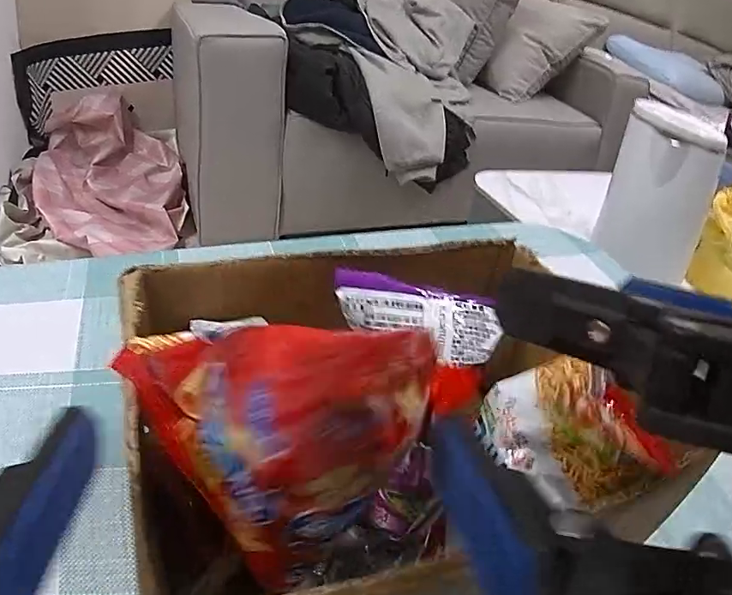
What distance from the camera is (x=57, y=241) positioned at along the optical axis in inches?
48.25

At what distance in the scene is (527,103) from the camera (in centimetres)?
180.4

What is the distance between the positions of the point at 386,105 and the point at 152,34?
1172 millimetres

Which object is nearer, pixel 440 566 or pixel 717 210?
pixel 440 566

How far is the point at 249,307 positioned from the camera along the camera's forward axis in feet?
0.87

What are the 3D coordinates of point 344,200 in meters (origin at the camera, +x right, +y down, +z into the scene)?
(-0.057, -0.267, 1.440)

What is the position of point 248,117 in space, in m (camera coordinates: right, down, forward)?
(-0.273, -0.431, 1.192)

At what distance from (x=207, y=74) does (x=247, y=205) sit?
37.0 centimetres

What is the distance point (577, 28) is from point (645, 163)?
1.43m

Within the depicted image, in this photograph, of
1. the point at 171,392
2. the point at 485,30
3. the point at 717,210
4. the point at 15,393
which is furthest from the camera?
the point at 485,30

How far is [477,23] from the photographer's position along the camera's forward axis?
171.1 cm

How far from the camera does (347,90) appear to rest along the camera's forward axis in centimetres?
125.8

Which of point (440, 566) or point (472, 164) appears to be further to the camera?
point (472, 164)

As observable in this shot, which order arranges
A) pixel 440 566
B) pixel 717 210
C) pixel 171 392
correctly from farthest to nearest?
1. pixel 717 210
2. pixel 171 392
3. pixel 440 566

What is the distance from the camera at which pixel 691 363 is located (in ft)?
0.41

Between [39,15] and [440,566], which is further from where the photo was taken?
[39,15]

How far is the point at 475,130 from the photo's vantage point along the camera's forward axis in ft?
5.11

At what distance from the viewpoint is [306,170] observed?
134.8 cm

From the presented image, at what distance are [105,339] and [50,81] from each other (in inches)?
75.29

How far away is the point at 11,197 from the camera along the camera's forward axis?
4.500 feet

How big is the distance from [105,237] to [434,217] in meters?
0.96

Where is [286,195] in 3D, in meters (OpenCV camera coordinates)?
(-0.206, -0.271, 1.369)

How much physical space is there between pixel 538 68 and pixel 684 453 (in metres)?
1.94
